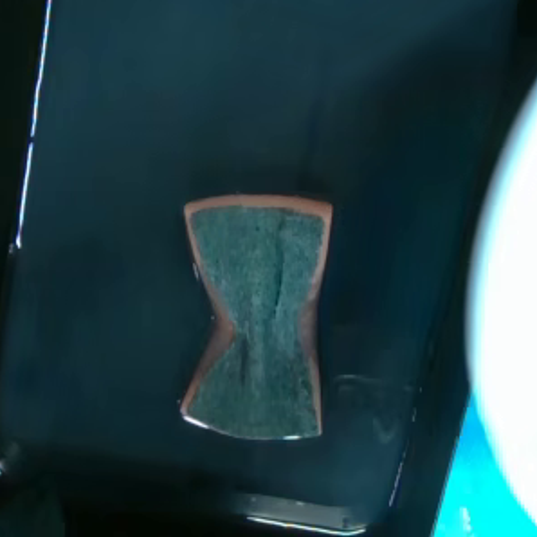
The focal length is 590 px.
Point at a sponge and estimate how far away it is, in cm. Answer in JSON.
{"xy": [258, 318], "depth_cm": 21.7}
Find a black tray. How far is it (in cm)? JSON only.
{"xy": [94, 119], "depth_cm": 21.8}
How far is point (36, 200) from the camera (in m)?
0.221
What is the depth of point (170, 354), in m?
0.238
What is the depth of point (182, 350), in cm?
23.8
